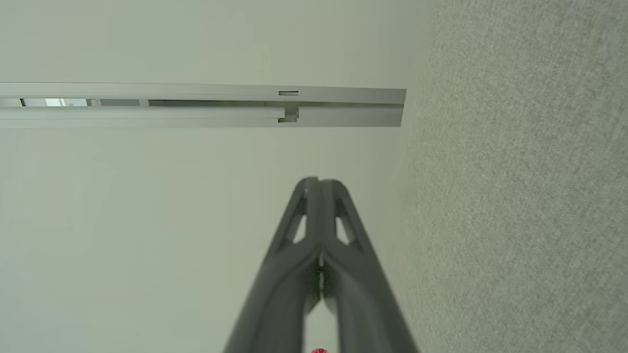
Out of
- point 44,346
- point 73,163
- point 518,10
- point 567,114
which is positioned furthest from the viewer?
point 44,346

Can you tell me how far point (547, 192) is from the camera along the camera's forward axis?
194 mm

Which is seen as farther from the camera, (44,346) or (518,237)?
(44,346)

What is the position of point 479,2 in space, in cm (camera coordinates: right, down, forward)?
(10.4, -10.9, 25.5)

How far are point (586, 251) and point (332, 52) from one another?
0.597 m

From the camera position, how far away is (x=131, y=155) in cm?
74.6

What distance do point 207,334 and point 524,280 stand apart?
972 mm

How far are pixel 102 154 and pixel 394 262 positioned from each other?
22.20 inches

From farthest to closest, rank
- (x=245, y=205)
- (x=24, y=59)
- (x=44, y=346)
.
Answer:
(x=44, y=346)
(x=245, y=205)
(x=24, y=59)

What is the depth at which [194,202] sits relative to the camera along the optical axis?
83.2 centimetres

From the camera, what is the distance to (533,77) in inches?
7.96

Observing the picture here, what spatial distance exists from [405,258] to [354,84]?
420mm

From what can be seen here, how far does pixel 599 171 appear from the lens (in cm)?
16.3

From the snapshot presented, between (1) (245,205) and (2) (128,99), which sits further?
(1) (245,205)

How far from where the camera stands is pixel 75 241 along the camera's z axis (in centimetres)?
83.4

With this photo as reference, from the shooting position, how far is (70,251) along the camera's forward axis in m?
0.846

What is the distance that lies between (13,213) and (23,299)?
238 mm

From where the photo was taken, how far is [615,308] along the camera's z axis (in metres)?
0.158

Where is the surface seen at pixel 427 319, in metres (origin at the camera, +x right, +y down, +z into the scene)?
(0.092, 0.115, 0.343)

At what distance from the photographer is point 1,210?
77.1 cm

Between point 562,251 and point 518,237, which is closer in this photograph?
point 562,251

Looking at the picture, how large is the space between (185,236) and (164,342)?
34.4cm

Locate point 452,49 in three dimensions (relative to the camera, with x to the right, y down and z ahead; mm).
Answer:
(101, -93, 297)
